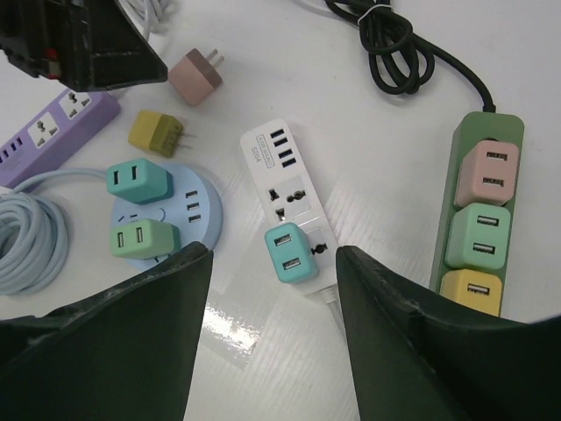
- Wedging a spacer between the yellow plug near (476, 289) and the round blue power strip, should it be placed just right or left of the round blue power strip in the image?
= right
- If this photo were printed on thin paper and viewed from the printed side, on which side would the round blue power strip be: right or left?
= left
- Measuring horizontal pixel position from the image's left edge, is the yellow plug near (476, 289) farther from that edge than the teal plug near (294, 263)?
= yes
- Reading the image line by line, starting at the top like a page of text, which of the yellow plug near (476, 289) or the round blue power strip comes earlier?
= the round blue power strip
